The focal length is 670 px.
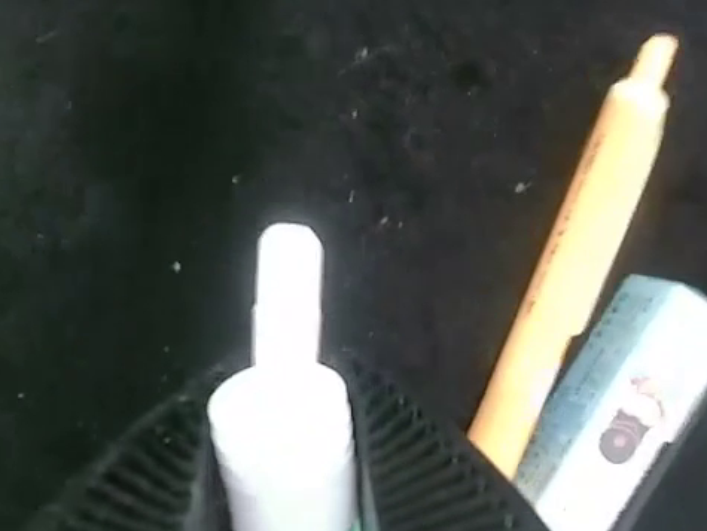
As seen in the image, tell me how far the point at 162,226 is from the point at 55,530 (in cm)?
6.0

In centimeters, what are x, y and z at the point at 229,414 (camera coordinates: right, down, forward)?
(-2.1, 2.5, 11.0)

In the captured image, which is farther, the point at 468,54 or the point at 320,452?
the point at 468,54

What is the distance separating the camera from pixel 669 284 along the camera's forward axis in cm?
13.5

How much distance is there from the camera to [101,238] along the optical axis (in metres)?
0.127

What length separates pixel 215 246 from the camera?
0.131 meters

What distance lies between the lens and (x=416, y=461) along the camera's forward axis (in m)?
0.102

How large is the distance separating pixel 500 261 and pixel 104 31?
0.289ft

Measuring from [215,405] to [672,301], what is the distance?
89mm

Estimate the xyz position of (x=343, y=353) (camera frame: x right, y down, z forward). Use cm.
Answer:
(-0.2, 1.8, 13.6)

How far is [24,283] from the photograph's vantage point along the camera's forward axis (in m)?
0.126

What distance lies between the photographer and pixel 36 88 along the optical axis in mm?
122

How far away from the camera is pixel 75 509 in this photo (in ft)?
0.293

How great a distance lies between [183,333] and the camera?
13.2 centimetres

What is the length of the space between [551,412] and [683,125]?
0.065 metres

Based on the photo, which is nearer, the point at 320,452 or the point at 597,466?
the point at 320,452

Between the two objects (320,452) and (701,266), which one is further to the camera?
(701,266)

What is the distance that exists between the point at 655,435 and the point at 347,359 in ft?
0.203

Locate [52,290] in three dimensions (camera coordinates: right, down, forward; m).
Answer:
(-0.057, 0.005, 0.127)

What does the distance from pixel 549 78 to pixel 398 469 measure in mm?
84

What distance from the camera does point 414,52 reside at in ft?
0.437
